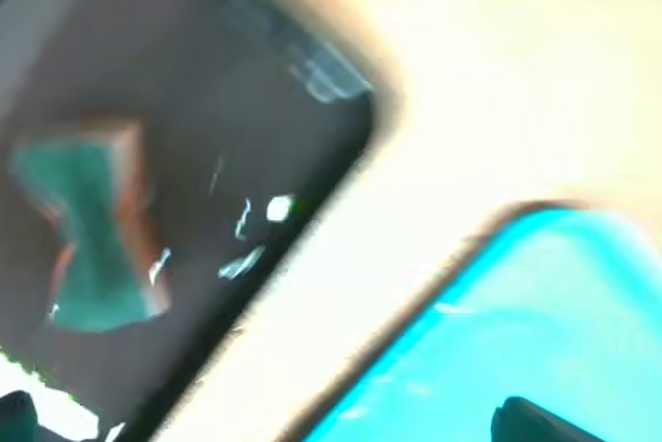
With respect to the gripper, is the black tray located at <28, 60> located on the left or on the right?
left
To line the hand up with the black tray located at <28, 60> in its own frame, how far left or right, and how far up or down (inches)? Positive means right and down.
-4.4, -2.2
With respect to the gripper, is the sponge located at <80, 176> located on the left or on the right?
left
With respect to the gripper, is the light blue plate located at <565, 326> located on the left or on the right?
right
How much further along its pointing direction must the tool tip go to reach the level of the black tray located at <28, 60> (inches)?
6.5
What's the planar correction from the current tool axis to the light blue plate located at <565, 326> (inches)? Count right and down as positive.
7.5, 4.1
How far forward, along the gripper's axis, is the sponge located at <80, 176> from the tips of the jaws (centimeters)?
14.6
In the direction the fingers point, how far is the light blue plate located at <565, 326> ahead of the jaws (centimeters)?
17.7
